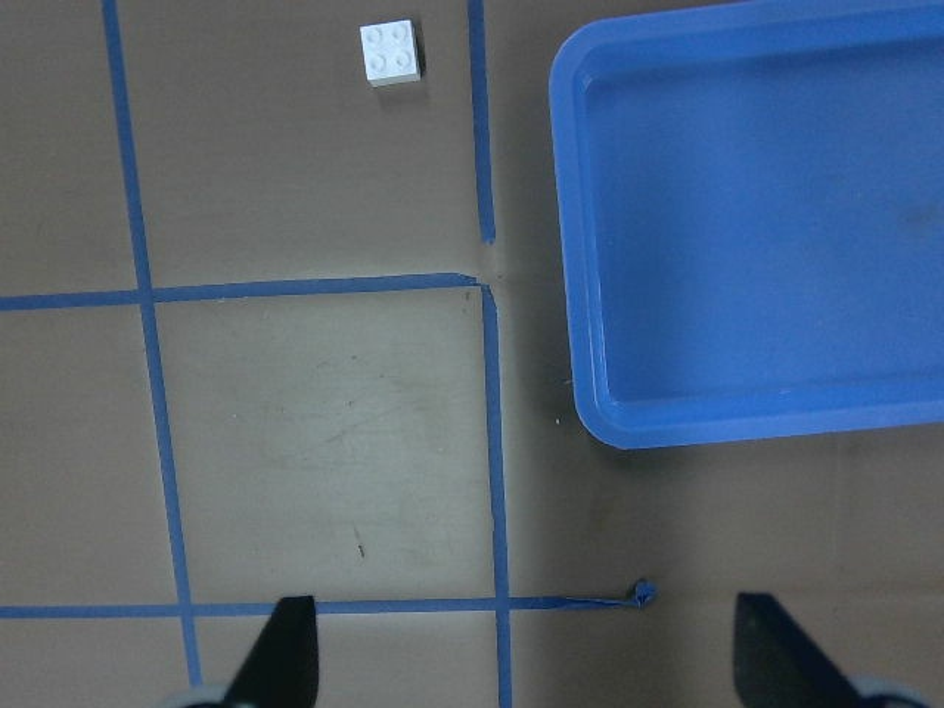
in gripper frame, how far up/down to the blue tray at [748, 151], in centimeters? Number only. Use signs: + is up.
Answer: 15.8
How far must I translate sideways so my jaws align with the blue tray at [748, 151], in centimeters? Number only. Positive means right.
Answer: 16.2
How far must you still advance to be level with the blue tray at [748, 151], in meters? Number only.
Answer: 0.305
